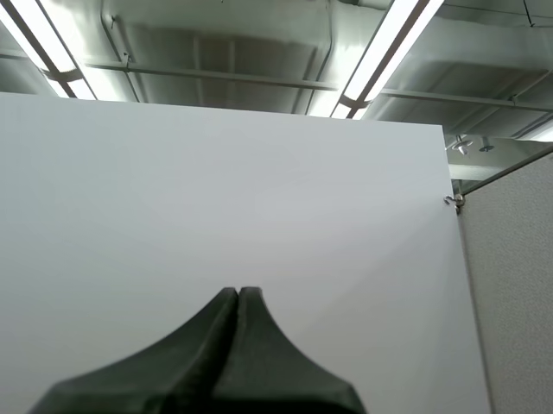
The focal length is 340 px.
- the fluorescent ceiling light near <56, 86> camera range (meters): 2.096
